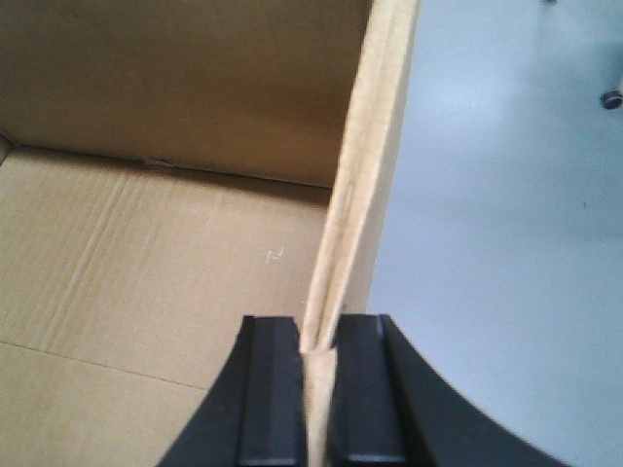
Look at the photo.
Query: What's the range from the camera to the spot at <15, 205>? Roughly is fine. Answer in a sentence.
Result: The spot at <15, 205> appears at a camera distance of 15 inches.
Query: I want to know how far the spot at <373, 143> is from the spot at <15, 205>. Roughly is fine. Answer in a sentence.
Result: The distance of the spot at <373, 143> from the spot at <15, 205> is about 14 inches.
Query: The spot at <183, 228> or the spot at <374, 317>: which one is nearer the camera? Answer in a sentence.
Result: Out of the spot at <183, 228> and the spot at <374, 317>, closest to the camera is the spot at <374, 317>.
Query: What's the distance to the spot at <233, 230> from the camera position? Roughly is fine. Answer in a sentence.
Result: Relative to the camera, the spot at <233, 230> sits at a depth of 13 inches.
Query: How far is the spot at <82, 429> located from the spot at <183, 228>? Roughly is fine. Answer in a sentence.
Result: Between the spot at <82, 429> and the spot at <183, 228>, the distance is 5 inches.
